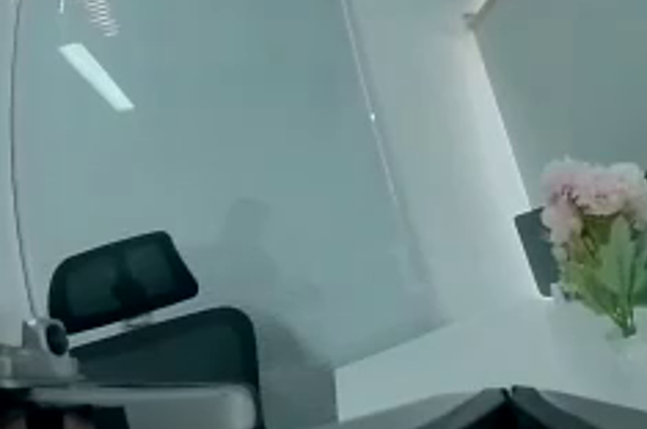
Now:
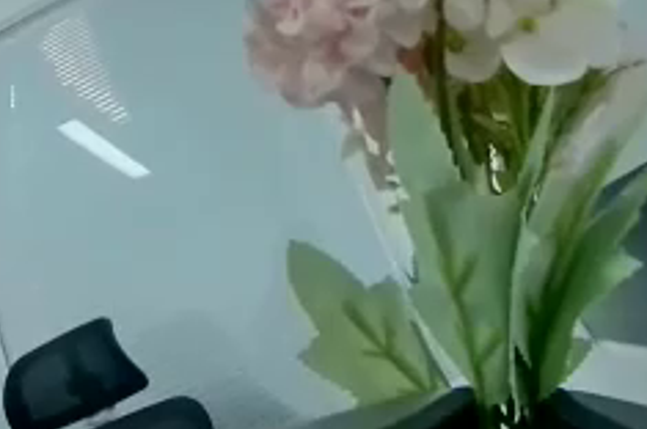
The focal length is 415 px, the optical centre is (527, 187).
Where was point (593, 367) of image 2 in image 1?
[567, 316]
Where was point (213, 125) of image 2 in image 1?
[262, 82]
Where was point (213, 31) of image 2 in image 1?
out of view
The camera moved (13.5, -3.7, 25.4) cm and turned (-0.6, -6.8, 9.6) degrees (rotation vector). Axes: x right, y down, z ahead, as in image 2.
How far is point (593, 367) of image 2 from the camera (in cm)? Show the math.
In image 1: (567, 316)
Lens distortion: too large to triangulate
Depth by eye ≈ 62.7 cm
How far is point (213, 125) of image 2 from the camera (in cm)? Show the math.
In image 1: (262, 82)
Lens distortion: too large to triangulate
Depth by eye ≈ 97.0 cm
